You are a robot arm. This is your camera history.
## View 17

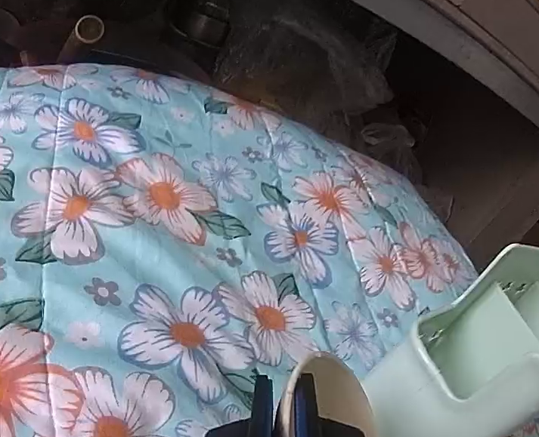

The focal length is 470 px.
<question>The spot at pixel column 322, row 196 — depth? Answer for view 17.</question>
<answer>0.383 m</answer>
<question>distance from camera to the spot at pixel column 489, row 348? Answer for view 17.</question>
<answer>0.190 m</answer>
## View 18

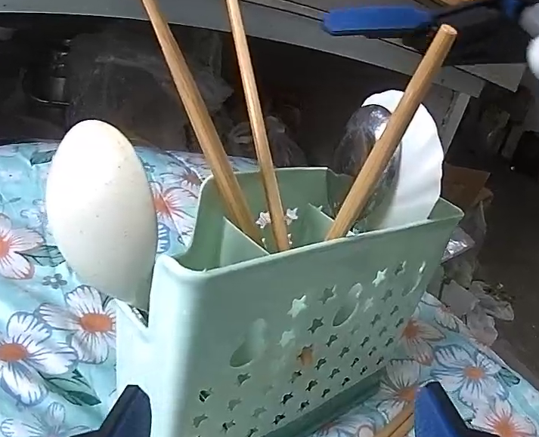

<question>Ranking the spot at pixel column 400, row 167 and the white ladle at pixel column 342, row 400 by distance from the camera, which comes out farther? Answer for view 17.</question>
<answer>The spot at pixel column 400, row 167</answer>
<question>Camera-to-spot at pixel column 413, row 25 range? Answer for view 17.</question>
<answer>0.429 m</answer>
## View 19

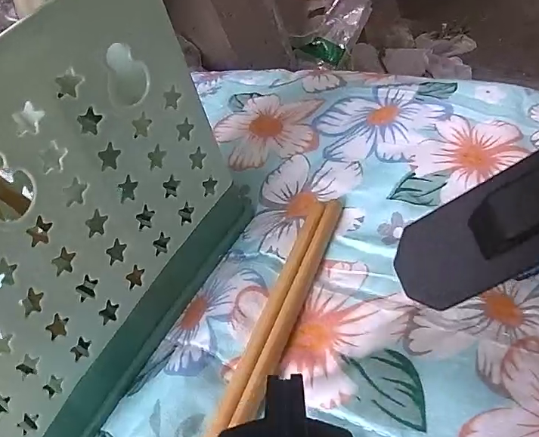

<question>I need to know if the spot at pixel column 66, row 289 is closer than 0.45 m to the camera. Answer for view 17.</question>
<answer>Yes</answer>
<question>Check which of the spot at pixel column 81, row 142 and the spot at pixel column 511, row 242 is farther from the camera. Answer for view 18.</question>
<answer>The spot at pixel column 511, row 242</answer>
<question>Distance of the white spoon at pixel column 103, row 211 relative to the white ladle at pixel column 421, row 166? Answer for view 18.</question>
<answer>0.145 m</answer>
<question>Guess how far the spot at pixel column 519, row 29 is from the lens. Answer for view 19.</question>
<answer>1.418 m</answer>
